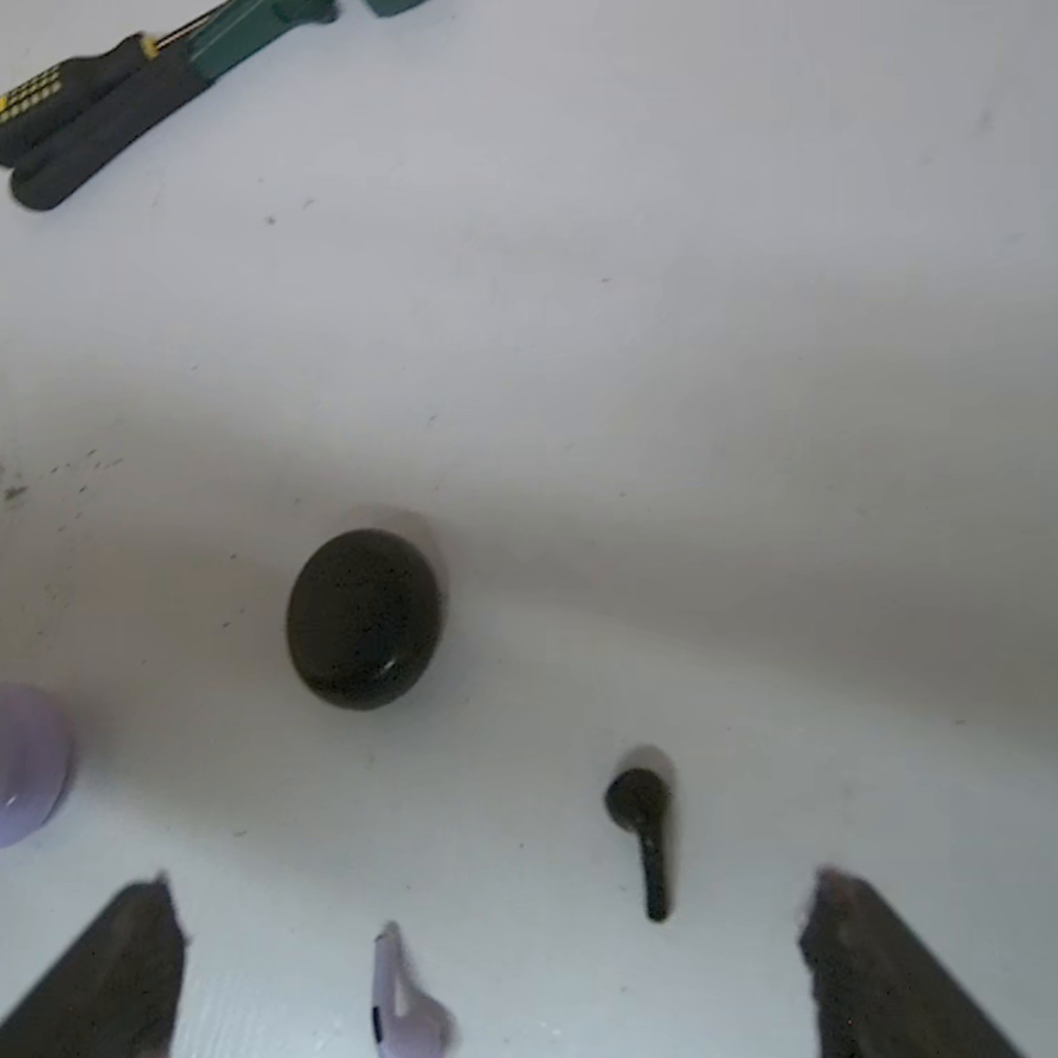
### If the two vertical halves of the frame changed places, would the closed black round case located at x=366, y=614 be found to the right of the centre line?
yes

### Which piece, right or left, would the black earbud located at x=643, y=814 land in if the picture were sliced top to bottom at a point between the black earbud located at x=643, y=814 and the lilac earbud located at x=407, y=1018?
right

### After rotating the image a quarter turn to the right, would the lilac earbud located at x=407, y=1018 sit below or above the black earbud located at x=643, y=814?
above

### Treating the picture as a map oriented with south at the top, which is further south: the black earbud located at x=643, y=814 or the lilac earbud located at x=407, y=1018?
the black earbud

